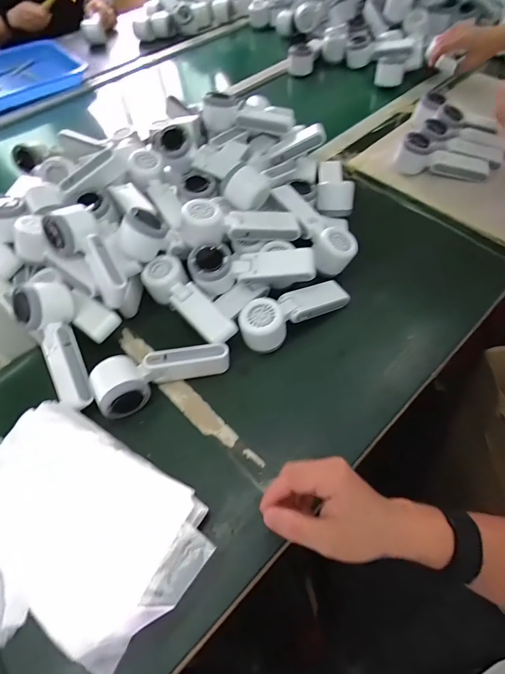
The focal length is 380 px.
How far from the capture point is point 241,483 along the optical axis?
0.427m

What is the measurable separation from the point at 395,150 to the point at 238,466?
2.050 feet

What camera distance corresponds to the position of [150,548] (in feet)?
1.185

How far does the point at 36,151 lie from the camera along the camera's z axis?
0.751 metres

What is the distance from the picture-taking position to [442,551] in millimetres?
333

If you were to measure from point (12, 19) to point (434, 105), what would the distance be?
4.333 ft

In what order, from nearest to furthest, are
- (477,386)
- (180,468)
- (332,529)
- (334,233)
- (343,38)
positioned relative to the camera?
(332,529), (180,468), (334,233), (477,386), (343,38)

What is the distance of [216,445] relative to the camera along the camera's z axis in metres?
0.452

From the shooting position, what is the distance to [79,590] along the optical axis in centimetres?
34.0

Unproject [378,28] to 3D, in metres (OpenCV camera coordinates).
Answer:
(0.326, -0.796, 0.986)

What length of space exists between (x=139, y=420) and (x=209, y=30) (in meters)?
1.305

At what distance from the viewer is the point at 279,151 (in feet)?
2.176

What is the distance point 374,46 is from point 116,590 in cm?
114.2

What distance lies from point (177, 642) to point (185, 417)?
0.718 feet

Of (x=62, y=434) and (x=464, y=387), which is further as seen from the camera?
(x=464, y=387)

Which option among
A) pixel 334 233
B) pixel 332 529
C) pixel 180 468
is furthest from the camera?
pixel 334 233

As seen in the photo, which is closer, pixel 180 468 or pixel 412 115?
pixel 180 468

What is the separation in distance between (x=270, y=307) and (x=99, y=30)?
1218 mm

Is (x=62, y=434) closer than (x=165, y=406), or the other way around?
(x=62, y=434)

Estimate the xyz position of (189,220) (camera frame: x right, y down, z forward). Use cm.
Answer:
(-8.5, -15.9, 52.0)

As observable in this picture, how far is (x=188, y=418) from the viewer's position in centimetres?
46.7

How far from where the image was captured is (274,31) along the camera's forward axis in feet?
3.856

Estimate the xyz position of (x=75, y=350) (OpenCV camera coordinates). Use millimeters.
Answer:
(-217, 16, 467)
